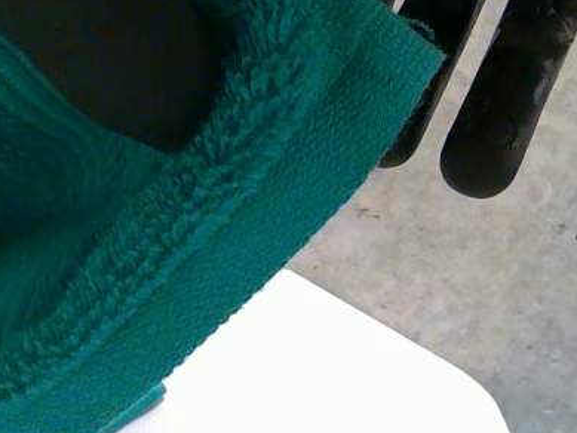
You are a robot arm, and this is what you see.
**Question:** How far off is the spot at (x=493, y=220) from whoever took this picture in meters?
**Answer:** ~0.687 metres.

**Question:** How far off is the spot at (x=327, y=239) from whoever took this picture in meters?
**Answer:** ~0.715 metres.

**Question:** How far off is the spot at (x=315, y=386) from whoever took this picture in meters?
**Answer:** ~0.470 metres.

**Question:** How far off is the spot at (x=481, y=349) from whoever took this picture in meters?
**Answer:** ~0.717 metres.

**Question:** How far off is the spot at (x=414, y=316) from whoever took this picture in meters?
**Answer:** ~0.720 metres.

**Question:** How far off is the spot at (x=438, y=264) from whoever took this picture in meters?
**Answer:** ~0.704 metres.

**Question:** Taking depth into account, what's the distance between the spot at (x=438, y=264) and the spot at (x=493, y=220) in meters?
**Answer:** ~0.083 metres.

**Question:** Can you estimate how far the spot at (x=481, y=349) is from the spot at (x=327, y=239) in meters?
**Answer:** ~0.231 metres.

